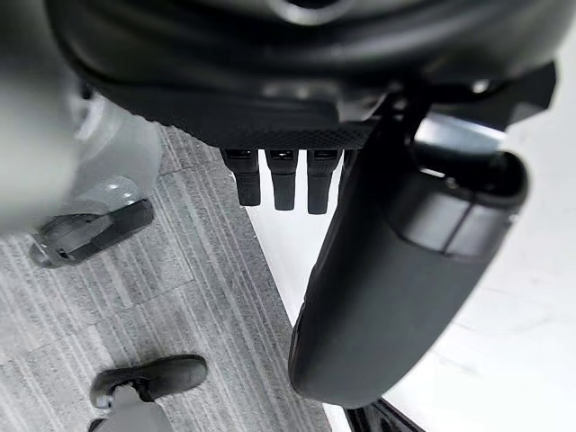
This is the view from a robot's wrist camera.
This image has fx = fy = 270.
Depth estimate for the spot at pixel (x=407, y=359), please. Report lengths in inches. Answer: The distance between the lens and the spot at pixel (x=407, y=359) is 2.7 in.
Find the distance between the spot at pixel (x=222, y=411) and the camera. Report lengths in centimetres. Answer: The range from the camera to the spot at pixel (x=222, y=411) is 56.9 cm.
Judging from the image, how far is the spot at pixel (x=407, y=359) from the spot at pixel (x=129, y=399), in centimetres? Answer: The real-world distance between the spot at pixel (x=407, y=359) and the spot at pixel (x=129, y=399) is approximately 60.8 cm.
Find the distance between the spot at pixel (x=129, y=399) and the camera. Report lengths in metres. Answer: From the viewpoint of this photo, the spot at pixel (x=129, y=399) is 0.487 m away.
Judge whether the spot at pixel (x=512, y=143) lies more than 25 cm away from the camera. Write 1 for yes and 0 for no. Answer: 0
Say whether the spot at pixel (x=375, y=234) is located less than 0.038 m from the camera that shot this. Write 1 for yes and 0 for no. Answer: 0
